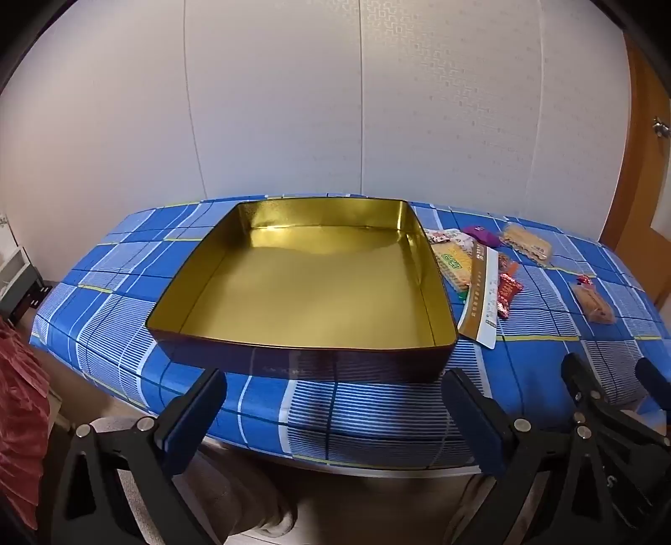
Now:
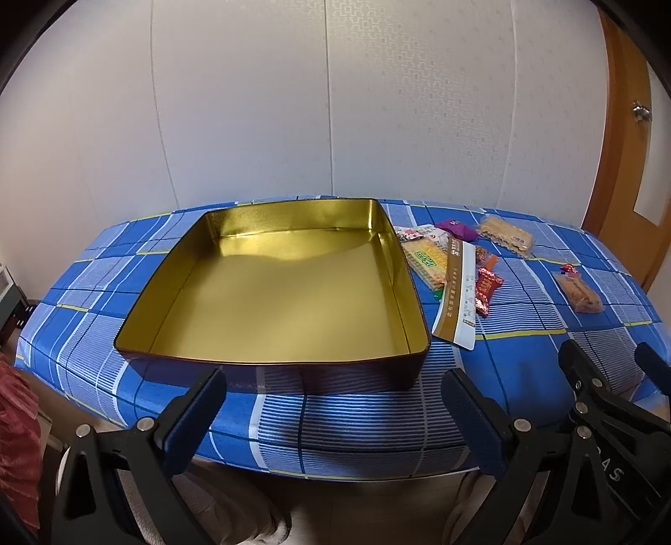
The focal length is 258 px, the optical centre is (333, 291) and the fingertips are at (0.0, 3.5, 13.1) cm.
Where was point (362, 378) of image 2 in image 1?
[390, 368]
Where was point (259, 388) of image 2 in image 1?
[292, 373]
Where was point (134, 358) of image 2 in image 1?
[162, 340]
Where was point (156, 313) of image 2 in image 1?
[187, 297]
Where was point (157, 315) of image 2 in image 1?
[188, 299]
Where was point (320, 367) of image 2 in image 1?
[351, 354]
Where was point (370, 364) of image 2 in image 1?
[397, 354]
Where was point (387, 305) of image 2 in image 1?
[414, 302]
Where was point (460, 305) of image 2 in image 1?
[483, 307]
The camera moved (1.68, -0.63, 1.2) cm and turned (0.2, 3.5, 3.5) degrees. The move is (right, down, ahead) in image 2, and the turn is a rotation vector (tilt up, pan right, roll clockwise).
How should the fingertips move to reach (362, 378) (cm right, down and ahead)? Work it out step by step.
In image 1: (390, 368)
Lens distortion: too large to triangulate
Estimated depth ≈ 17.8 cm
Right of the camera ≈ 2.1 cm
Down from the camera ≈ 6.2 cm
From the fingertips = (right, down, depth) - fingertips = (2.1, 6.2, 17.8) - (0.0, 3.5, 13.1) = (2.1, 2.7, 4.7) cm
If I closed now, would that point be between the fingertips? no
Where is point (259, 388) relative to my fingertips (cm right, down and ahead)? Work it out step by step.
In image 1: (292, 373)
Lens distortion: too large to triangulate
Estimated depth ≈ 19.1 cm
Right of the camera ≈ -5.9 cm
Down from the camera ≈ 7.8 cm
From the fingertips = (right, down, depth) - fingertips = (-5.9, 7.8, 19.1) - (0.0, 3.5, 13.1) = (-5.9, 4.3, 6.0) cm
If I closed now, would that point be between the fingertips? no
